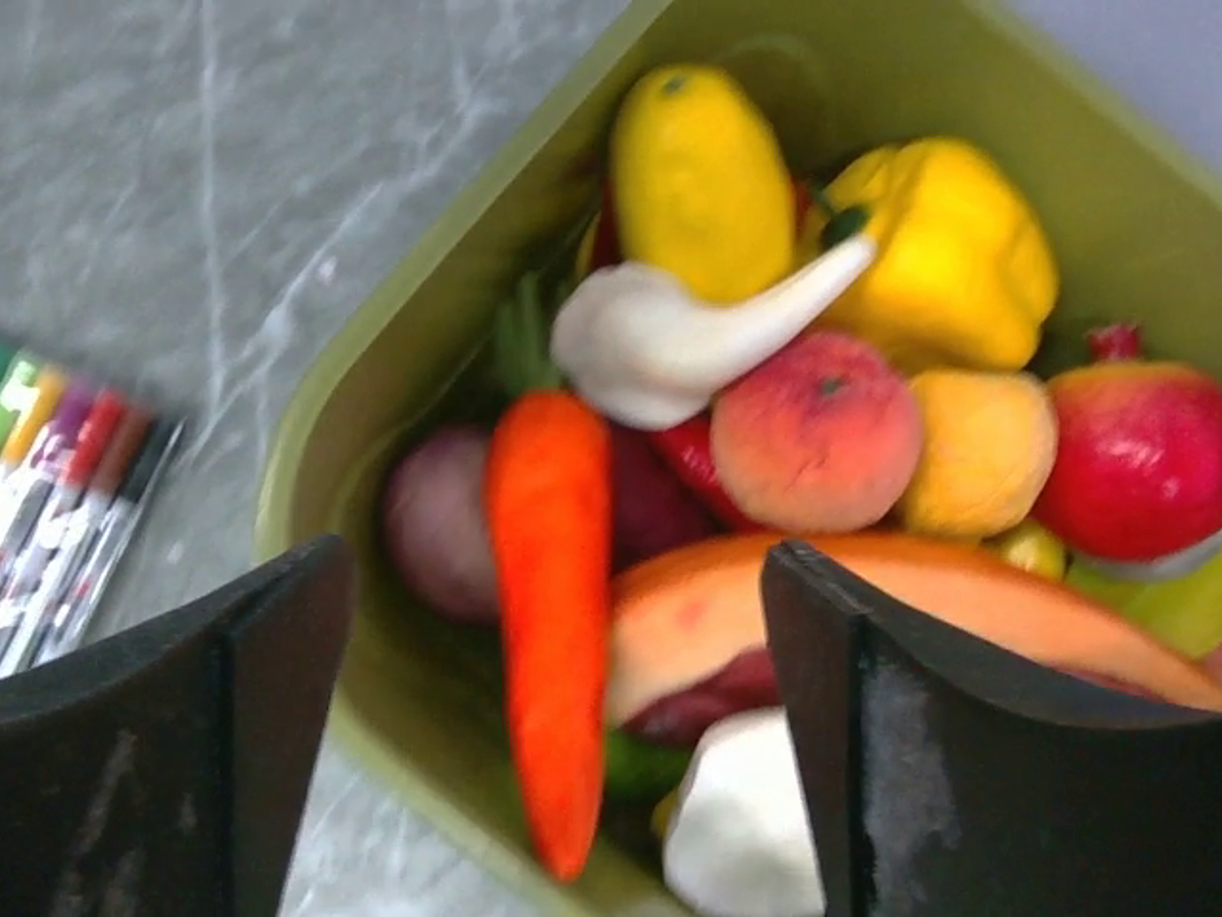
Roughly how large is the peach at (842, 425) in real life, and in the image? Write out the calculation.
Physical span ≈ 6.2 cm
Opposite edges: (736, 499), (906, 382)
Span in the image = sqrt((906 - 736)^2 + (499 - 382)^2) = 206 px
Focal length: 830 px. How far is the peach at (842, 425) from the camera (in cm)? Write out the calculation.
Distance = focal length * physical span / span in the image = 830 * 6.2 / 206 = 25.0 cm
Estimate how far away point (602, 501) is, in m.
0.26
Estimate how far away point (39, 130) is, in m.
0.37
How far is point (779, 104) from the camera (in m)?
0.30
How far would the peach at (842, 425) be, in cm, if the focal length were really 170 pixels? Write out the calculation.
Distance = focal length * physical span / span in the image = 170 * 6.2 / 206 = 5.1 cm
